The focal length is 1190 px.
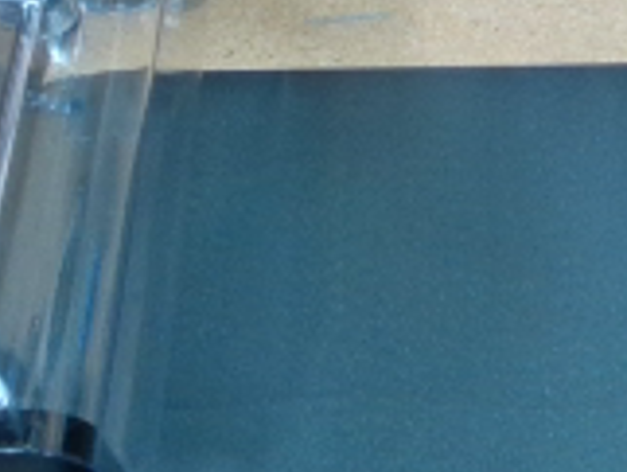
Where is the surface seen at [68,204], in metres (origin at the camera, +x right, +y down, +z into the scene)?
(-0.080, -0.010, 0.387)

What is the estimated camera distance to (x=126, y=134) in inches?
16.32

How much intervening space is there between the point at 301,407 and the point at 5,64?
0.865ft

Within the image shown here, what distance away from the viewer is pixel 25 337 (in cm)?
36.1

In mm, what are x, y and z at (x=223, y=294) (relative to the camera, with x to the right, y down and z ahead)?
(-46, 30, 611)

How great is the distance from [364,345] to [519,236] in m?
0.099

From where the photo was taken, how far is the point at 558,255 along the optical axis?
0.605 metres

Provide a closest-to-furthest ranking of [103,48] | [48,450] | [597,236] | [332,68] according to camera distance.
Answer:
[48,450]
[103,48]
[597,236]
[332,68]

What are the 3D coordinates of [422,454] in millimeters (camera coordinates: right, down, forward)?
(51, 102, 562)

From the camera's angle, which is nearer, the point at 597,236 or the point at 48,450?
the point at 48,450

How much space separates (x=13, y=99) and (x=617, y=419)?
331 mm

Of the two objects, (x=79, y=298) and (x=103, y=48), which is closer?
(x=79, y=298)

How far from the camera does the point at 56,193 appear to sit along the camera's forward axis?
383 mm

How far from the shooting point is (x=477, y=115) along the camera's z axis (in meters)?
0.648

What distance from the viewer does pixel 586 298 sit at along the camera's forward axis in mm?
593

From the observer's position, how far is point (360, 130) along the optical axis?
0.650 m

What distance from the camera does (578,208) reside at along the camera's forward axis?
0.617m

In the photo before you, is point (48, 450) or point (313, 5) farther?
point (313, 5)

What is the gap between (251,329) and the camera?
60.0 centimetres

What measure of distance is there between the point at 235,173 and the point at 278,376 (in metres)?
0.121

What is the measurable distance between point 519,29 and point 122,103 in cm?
27.9

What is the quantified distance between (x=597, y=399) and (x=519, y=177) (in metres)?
0.126

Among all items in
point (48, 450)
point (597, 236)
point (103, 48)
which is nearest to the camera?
point (48, 450)
